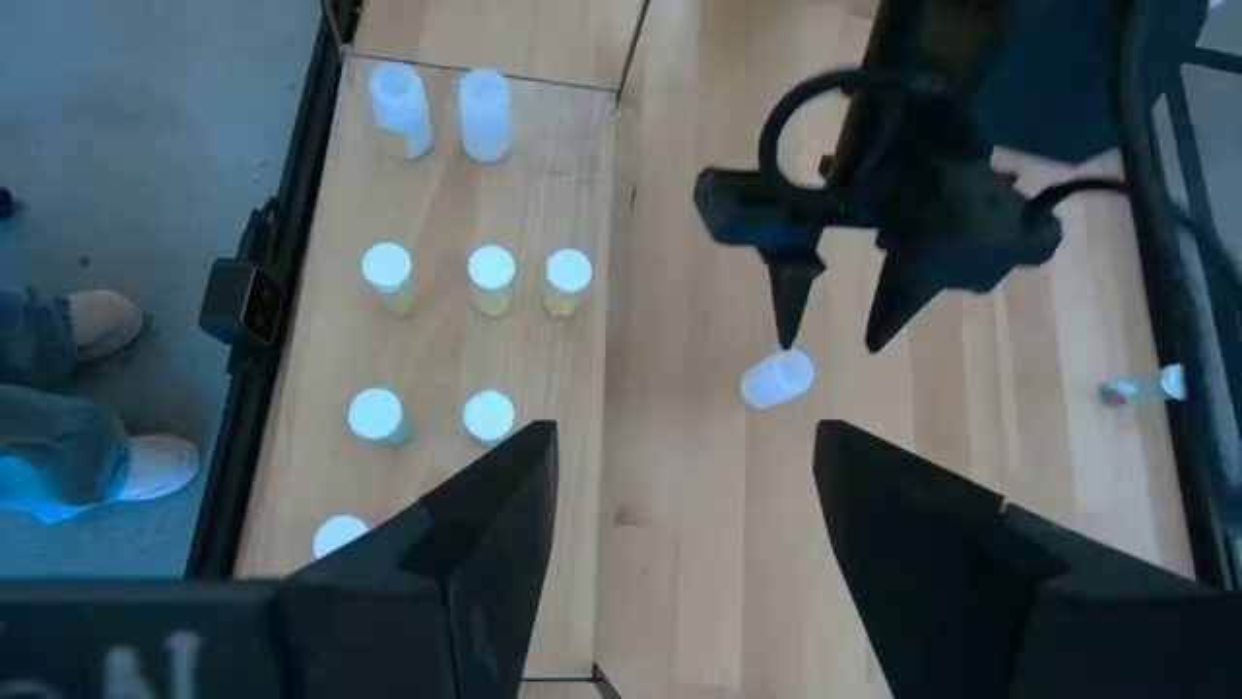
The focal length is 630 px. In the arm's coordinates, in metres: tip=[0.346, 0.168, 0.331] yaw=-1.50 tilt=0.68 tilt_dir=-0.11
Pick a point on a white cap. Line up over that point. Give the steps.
White cap: pixel (490, 414)
Going straight down, the gripper lands at: (564, 521)
Offset right in the image ≈ -0.046 m
Offset up in the image ≈ 0.052 m
Image right, in the arm's axes = (cos(yaw), sin(yaw)) = (cos(-1.50), sin(-1.50)) = (0.071, -0.997)
Image up, in the arm's axes = (-sin(yaw), cos(yaw)) = (0.997, 0.071)
Move = offset right * image right + offset up * image up = -0.046 * (0.071, -0.997) + 0.052 * (0.997, 0.071) = (0.049, 0.050) m
Target = tip + move = (0.346, 0.168) + (0.049, 0.050) = (0.395, 0.218) m
Distance to move = sqrt(0.049^2 + 0.050^2) = 0.070 m
Lined up before the move (within 0.02 m)? 0.070 >= 0.02, so no
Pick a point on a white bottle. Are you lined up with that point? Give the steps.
White bottle: pixel (486, 98)
Going straight down, the gripper lands at: (564, 521)
Offset right in the image ≈ -0.062 m
Offset up in the image ≈ 0.249 m
Image right, in the arm's axes = (cos(yaw), sin(yaw)) = (cos(-1.50), sin(-1.50)) = (0.071, -0.997)
Image up, in the arm's axes = (-sin(yaw), cos(yaw)) = (0.997, 0.071)
Move = offset right * image right + offset up * image up = -0.062 * (0.071, -0.997) + 0.249 * (0.997, 0.071) = (0.244, 0.079) m
Target = tip + move = (0.346, 0.168) + (0.244, 0.079) = (0.590, 0.247) m
Distance to move = sqrt(0.244^2 + 0.079^2) = 0.256 m
Lined up (within 0.02 m)? 0.256 >= 0.02, so no
